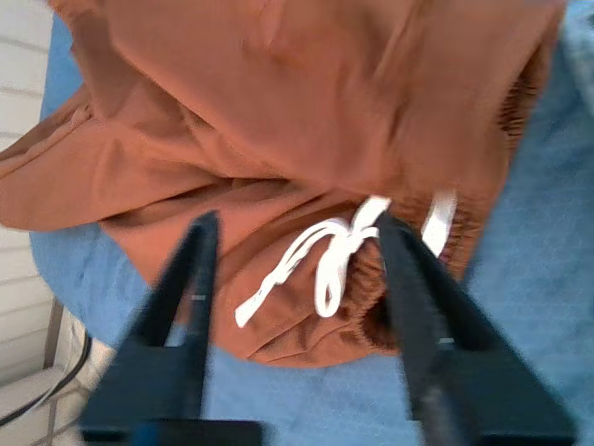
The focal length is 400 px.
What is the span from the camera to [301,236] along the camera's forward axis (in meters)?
0.25

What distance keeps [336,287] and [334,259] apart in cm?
1.7

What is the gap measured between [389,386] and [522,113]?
0.592ft

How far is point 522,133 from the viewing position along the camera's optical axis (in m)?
0.20

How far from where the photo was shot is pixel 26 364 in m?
1.59

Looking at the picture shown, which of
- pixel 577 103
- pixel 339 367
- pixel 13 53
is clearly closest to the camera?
pixel 577 103

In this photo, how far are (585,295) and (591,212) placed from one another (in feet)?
0.13

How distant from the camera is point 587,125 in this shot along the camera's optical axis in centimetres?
20.3

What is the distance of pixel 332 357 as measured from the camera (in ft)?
0.89

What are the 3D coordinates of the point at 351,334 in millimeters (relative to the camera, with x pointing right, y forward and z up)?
(34, 251, -70)

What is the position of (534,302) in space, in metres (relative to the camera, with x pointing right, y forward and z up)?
(0.124, 0.217, -0.042)

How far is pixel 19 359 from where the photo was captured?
155.8cm

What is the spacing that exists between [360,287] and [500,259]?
7.6 cm

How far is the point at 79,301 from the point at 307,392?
1.034 feet

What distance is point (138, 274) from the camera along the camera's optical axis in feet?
1.24

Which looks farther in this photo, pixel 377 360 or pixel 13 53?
pixel 13 53

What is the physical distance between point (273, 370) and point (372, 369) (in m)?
0.09

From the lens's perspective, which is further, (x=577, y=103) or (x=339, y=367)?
(x=339, y=367)

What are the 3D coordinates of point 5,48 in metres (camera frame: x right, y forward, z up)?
(-0.827, 1.060, 0.496)

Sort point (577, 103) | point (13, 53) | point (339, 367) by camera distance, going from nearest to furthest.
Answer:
point (577, 103) < point (339, 367) < point (13, 53)

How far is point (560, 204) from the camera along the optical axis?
210 mm

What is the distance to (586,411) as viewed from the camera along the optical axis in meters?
0.21

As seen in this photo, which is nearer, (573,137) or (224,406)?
(573,137)
